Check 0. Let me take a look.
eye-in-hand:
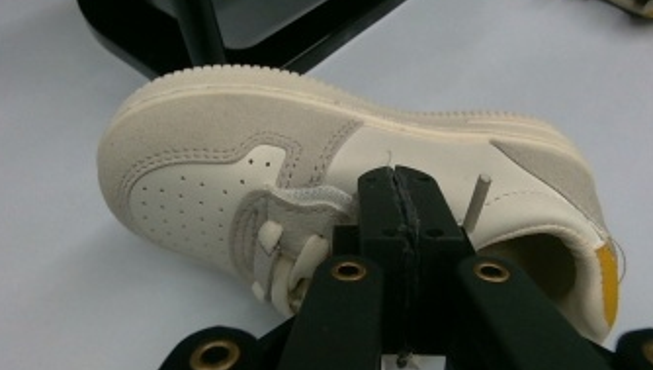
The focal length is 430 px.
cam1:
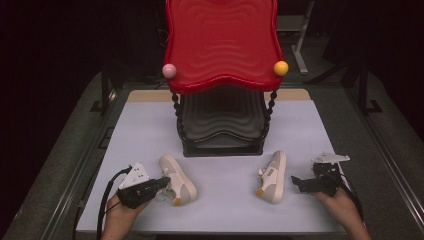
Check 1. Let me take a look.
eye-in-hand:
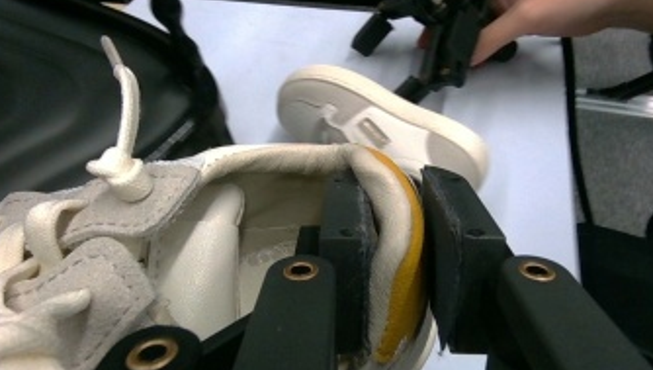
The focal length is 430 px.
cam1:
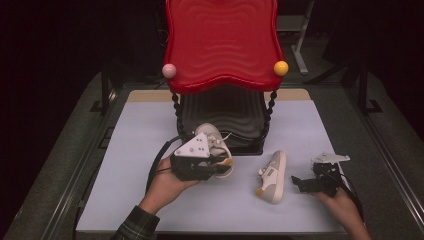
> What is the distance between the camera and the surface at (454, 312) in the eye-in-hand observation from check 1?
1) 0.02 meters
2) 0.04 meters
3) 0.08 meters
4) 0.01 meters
3
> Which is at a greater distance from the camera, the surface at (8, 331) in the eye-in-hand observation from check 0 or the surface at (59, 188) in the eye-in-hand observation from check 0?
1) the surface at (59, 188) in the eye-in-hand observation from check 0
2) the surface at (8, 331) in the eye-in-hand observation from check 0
1
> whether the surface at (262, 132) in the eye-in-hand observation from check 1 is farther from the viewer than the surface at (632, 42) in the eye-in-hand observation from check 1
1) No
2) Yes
1
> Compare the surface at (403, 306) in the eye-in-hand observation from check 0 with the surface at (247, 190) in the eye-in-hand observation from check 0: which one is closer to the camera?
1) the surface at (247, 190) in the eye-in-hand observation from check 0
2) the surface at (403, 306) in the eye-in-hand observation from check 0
2
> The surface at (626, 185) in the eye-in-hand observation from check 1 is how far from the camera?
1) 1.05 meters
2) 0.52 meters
1
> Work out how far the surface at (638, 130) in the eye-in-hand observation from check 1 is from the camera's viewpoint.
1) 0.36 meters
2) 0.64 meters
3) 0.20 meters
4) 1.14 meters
4
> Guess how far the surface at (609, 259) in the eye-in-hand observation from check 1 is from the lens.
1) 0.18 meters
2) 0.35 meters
2
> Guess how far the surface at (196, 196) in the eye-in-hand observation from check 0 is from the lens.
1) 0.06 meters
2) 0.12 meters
2
